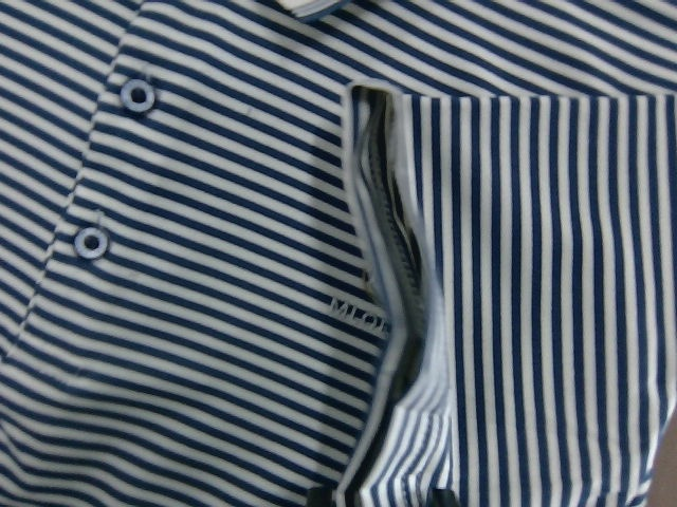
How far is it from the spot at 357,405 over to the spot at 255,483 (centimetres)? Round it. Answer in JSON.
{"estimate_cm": 4}

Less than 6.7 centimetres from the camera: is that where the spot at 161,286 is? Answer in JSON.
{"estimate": false}

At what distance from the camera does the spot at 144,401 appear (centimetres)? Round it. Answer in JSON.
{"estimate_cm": 16}

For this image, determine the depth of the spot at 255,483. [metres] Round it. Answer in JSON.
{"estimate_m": 0.16}

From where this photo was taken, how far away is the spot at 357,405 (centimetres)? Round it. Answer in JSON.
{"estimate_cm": 16}

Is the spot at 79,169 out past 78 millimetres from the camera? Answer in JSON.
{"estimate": true}

